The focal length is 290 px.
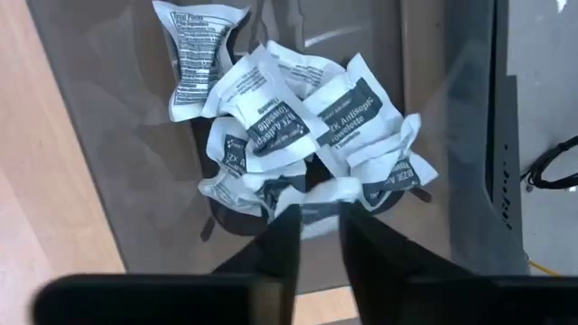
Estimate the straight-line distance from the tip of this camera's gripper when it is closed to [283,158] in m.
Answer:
0.04

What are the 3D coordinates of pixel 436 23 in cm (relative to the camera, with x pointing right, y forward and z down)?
(7.7, 15.1, -7.4)

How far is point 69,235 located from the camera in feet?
0.54

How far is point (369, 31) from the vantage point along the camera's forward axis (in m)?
0.15

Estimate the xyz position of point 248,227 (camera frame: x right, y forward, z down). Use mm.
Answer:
(-25, 174, 37)

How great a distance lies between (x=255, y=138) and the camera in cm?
13.4

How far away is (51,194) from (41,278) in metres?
0.05

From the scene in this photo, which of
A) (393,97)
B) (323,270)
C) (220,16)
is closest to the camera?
(220,16)

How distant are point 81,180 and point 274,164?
0.11 metres

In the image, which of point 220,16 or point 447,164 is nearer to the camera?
point 220,16

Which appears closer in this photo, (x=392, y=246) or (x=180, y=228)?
(x=392, y=246)

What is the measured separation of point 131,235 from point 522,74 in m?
0.24

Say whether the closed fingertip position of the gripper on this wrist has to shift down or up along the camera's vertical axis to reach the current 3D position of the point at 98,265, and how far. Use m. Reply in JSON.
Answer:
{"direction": "down", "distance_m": 0.042}

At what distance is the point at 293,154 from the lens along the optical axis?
134 millimetres

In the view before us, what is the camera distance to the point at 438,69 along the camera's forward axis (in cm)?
15.8

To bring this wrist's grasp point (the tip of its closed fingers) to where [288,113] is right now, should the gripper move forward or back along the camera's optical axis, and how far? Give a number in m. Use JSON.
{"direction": "forward", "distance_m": 0.022}

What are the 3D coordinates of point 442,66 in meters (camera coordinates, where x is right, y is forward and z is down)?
(0.083, 0.158, -0.053)

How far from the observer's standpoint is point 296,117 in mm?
131

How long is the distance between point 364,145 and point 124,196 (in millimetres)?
133

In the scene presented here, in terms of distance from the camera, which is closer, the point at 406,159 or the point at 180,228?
the point at 406,159

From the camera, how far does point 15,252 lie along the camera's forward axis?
0.16 m

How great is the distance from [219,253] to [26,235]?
106 millimetres

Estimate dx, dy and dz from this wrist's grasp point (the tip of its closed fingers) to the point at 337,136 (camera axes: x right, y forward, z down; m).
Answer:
(0.012, 0.030, -0.032)

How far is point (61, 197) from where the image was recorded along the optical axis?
0.520ft

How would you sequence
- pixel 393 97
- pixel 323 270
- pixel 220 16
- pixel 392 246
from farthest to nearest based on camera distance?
pixel 323 270 > pixel 393 97 > pixel 220 16 > pixel 392 246

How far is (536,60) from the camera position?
0.523ft

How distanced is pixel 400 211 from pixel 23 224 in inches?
8.41
